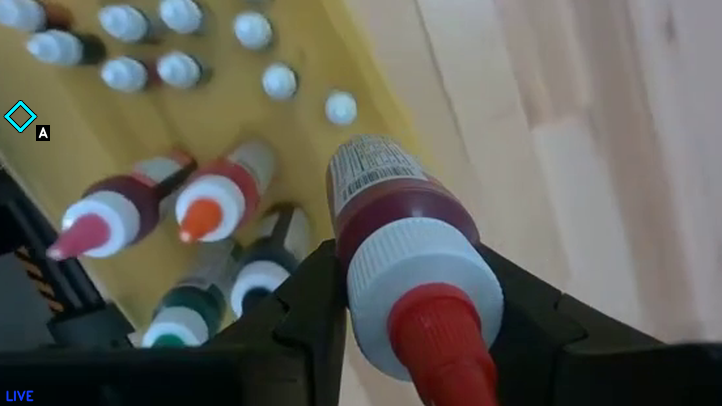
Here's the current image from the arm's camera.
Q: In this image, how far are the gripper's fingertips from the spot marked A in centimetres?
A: 28.3 cm
